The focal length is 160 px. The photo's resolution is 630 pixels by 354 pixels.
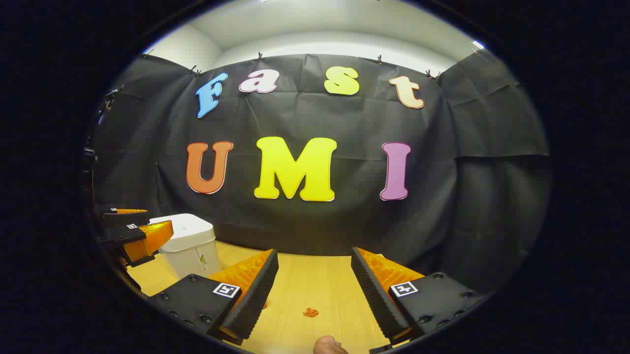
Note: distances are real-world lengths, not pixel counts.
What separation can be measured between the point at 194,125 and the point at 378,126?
1068 mm

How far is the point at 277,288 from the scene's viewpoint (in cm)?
44.6

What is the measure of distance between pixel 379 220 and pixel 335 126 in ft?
1.812

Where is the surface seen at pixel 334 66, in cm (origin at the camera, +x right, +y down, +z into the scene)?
(12.4, -85.9, 76.2)

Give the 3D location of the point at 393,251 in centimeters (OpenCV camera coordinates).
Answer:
(41.9, 43.2, 70.5)

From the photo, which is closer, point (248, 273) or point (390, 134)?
point (248, 273)

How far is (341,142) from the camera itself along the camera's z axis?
697mm

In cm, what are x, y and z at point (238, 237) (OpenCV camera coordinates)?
(-40.6, 33.5, 71.1)

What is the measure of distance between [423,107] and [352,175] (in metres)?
0.711

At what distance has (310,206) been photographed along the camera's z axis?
2.250 ft

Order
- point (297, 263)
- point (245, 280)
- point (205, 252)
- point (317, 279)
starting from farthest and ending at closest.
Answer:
1. point (297, 263)
2. point (317, 279)
3. point (205, 252)
4. point (245, 280)

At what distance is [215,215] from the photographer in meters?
0.687

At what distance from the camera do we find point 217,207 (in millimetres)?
686

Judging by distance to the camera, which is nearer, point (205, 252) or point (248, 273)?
point (248, 273)

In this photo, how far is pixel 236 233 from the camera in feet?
2.312

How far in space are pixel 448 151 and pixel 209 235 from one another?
121.6cm

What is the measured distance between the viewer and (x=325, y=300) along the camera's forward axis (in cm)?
39.7

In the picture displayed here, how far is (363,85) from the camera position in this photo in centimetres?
75.6

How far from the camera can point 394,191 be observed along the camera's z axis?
677 millimetres

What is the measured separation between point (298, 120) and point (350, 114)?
26.7 cm

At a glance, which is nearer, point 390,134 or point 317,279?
point 317,279

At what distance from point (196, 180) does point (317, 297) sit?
855mm

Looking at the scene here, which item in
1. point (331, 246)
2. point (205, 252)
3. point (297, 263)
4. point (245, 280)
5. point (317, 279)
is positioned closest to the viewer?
point (245, 280)
